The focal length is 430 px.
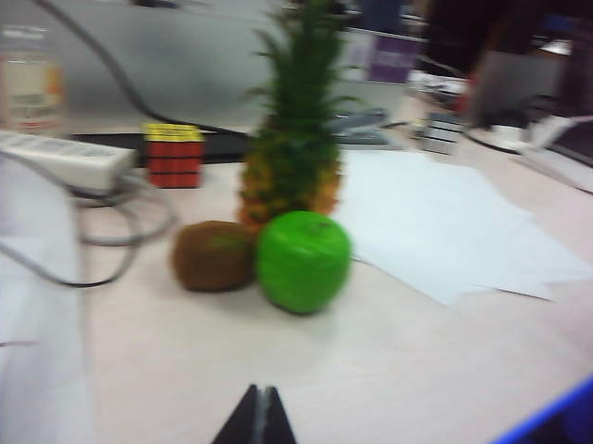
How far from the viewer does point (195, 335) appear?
0.312 meters

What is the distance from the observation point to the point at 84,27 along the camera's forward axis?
1.824 feet

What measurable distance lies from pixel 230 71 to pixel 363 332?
50.6 cm

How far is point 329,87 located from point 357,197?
0.228 m

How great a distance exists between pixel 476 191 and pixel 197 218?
1.406 ft

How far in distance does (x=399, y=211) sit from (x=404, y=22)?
354.9 cm

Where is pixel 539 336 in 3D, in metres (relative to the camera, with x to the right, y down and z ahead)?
(0.214, 0.101, 0.373)

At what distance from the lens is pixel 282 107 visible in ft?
1.166

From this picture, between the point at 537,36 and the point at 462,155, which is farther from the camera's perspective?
the point at 537,36

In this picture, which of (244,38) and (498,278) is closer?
(498,278)

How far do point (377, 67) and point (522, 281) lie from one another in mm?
516

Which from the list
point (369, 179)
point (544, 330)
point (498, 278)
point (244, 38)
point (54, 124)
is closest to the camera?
point (544, 330)

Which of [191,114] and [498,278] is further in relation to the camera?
[191,114]

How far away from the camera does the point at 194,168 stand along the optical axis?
0.496 m

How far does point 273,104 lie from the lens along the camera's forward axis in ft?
1.198

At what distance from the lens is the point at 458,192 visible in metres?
0.632

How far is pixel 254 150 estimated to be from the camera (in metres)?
0.377

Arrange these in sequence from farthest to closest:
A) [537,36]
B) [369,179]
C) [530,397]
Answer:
[537,36]
[369,179]
[530,397]

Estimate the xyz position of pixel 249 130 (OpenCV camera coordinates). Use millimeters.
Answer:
(-80, -158, 731)

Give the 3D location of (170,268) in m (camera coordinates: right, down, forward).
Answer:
(-0.109, 0.041, 0.373)

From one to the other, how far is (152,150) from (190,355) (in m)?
0.255

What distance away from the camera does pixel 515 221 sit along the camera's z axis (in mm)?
576

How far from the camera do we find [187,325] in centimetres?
31.9
